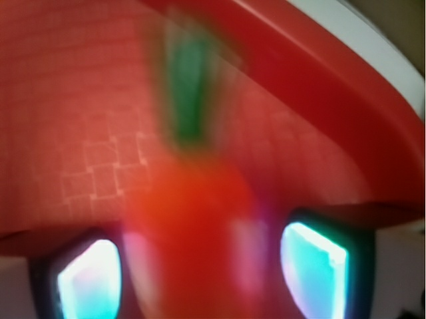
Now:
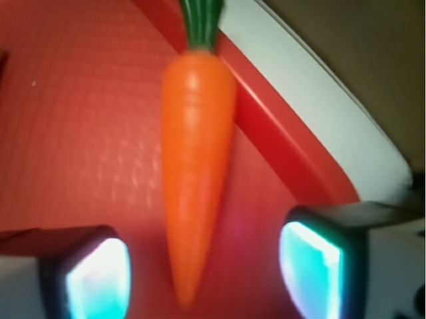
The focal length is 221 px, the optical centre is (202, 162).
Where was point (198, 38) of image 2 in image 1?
moved
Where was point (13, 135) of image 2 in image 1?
out of view
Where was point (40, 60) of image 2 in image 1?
out of view
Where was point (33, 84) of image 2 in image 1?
out of view
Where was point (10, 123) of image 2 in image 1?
out of view
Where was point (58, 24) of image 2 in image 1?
out of view
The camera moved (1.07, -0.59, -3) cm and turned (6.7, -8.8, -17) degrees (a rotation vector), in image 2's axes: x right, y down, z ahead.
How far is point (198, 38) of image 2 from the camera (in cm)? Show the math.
Match in image 1: it moved, so can't triangulate
Depth by eye ≈ 8.1 cm
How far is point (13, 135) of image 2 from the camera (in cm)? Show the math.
Match in image 1: out of view, so can't triangulate
Depth by eye ≈ 10.2 cm
